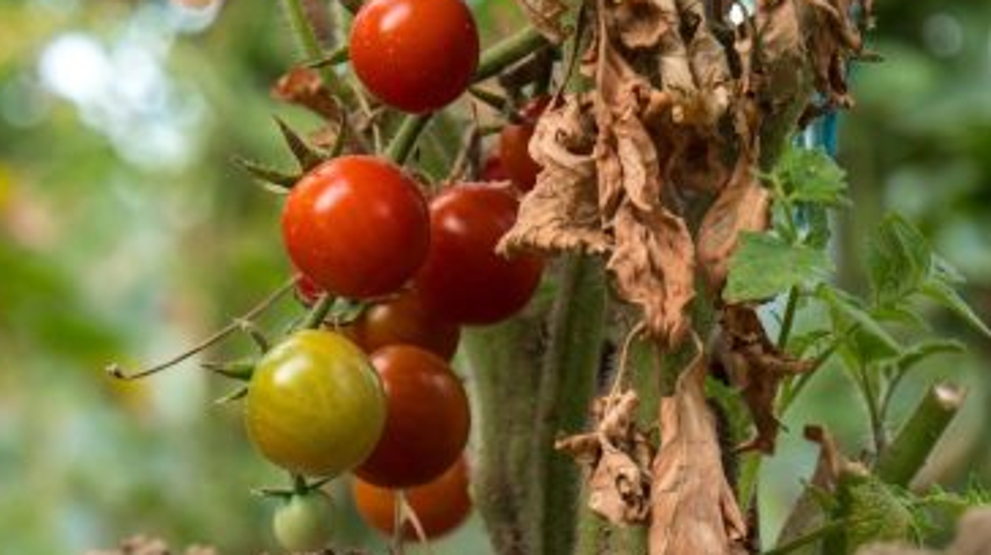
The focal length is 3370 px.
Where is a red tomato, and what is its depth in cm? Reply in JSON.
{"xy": [355, 227], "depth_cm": 98.7}
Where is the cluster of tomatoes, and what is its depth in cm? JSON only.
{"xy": [398, 289], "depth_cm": 101.5}
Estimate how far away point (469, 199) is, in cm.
104.2
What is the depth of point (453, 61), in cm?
99.6
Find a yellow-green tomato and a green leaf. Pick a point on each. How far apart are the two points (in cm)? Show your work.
Yellow-green tomato: pixel (314, 404), depth ≈ 98.9 cm
Green leaf: pixel (771, 267), depth ≈ 93.1 cm
Offset across the image ≈ 13.1 cm
Depth offset = 98.9 - 93.1 = 5.8 cm
Total distance = √(offset across the image² + depth offset²) = √(13.1² + 5.8²) = 14.3 cm
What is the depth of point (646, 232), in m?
0.935
